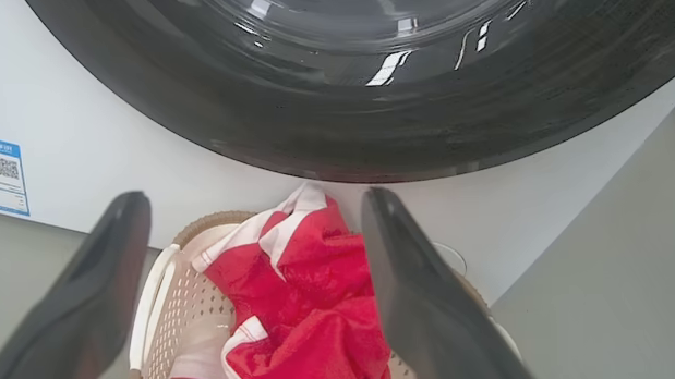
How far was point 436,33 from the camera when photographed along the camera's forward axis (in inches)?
15.12

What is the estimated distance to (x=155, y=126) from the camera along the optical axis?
0.451 meters

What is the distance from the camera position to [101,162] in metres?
0.485

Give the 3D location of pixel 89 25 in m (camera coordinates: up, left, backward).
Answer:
(0.115, 0.174, -0.344)

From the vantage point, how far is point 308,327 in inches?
15.66

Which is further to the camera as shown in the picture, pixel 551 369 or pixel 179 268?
pixel 551 369

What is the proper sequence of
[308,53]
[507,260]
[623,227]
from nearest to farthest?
[308,53], [507,260], [623,227]

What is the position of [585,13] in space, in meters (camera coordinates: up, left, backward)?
(0.110, -0.153, -0.345)

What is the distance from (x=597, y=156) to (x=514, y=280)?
17.4 centimetres

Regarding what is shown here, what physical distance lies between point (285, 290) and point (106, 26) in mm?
271

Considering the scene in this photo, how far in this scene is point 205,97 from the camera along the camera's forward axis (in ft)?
1.262

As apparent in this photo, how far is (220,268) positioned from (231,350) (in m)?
0.097

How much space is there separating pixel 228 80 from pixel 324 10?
88 mm

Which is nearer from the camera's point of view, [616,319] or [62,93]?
[62,93]

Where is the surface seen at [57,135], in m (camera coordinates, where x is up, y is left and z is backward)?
(0.048, 0.260, -0.462)

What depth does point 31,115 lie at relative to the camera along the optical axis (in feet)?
1.461

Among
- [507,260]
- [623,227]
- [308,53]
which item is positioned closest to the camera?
[308,53]

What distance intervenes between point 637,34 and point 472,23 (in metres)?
0.097

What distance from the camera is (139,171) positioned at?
0.492m

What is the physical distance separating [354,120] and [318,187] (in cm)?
10.1

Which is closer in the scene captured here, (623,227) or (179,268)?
(179,268)

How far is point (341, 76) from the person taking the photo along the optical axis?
0.385 m

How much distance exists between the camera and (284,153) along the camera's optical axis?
1.370 ft
